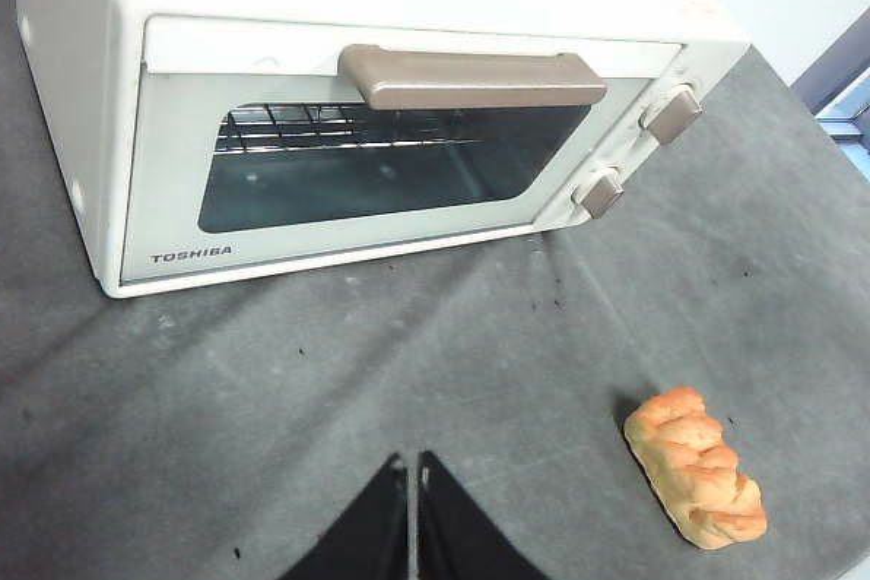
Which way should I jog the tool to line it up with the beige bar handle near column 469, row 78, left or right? right
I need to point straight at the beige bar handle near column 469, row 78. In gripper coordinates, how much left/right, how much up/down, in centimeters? right: 2.3 and up: 6.7
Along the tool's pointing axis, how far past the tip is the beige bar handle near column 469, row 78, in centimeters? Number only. 17.9
